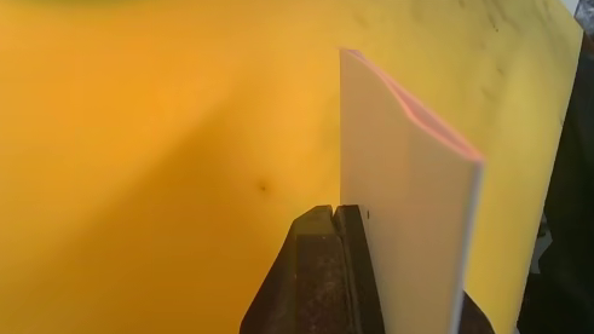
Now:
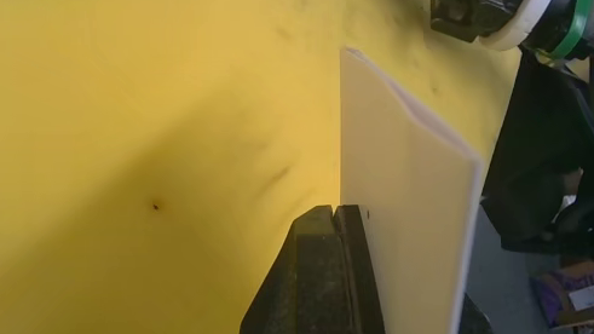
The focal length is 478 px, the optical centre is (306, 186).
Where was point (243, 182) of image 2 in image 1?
[335, 162]
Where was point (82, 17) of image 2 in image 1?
[193, 14]
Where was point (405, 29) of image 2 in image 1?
[471, 11]
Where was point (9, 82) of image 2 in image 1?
[141, 76]
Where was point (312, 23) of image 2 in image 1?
[385, 9]
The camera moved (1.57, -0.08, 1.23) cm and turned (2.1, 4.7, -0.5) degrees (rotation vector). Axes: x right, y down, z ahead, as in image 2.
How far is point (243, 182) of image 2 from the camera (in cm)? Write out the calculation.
In image 1: (335, 162)
Lens distortion: small
Corrected for the turn = (335, 162) rotated by (-2.1, -4.7, 0.5) degrees = (296, 180)
Parallax in x = 296 - 243 = 53 px
Pixels from centre = 296 - 306 = -10 px
Depth = (focal length × move right - pixels from centre × move ahead) / parallax = (478 × 1.57 - (-10) × 1.23) / 53 = (750.46 - (-12.3)) / 53 = 762.76 / 53 = 14.4 cm
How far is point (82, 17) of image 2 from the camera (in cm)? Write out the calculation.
In image 1: (193, 14)
Lens distortion: small
Corrected for the turn = (193, 14) rotated by (-2.1, -4.7, 0.5) degrees = (154, 29)
Parallax in x = 154 - 82 = 72 px
Pixels from centre = 154 - 306 = -152 px
Depth = (focal length × move right - pixels from centre × move ahead) / parallax = (478 × 1.57 - (-152) × 1.23) / 72 = (750.46 - (-186.96)) / 72 = 937.42 / 72 = 13.0 cm
